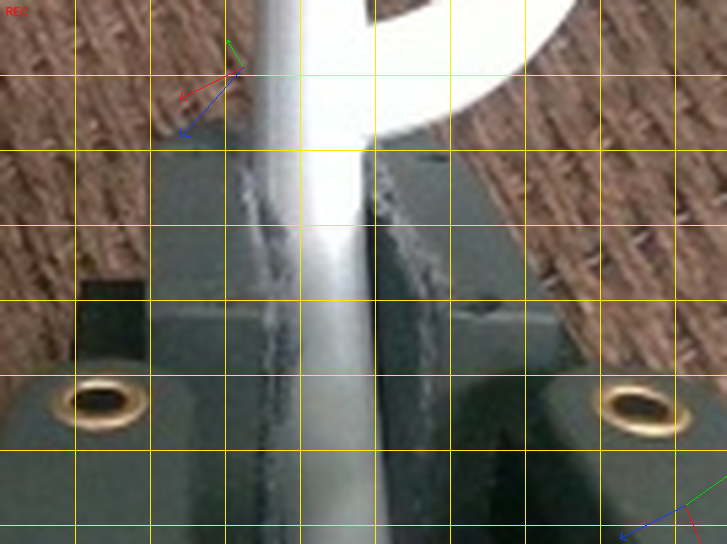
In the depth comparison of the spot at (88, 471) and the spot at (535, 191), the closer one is the spot at (88, 471).
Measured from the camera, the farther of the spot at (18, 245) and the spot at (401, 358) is the spot at (18, 245).
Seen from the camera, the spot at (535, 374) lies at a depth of 81 mm.
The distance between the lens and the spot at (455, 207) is 95 mm.
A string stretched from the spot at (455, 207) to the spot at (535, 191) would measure 191 mm.
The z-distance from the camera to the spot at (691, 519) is 66 mm.
